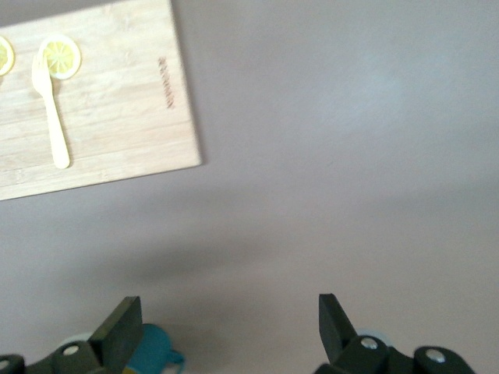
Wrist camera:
How far are the gripper fingertips from the handle at (58,142), in meters? Reply in plain English.
roughly 0.392m
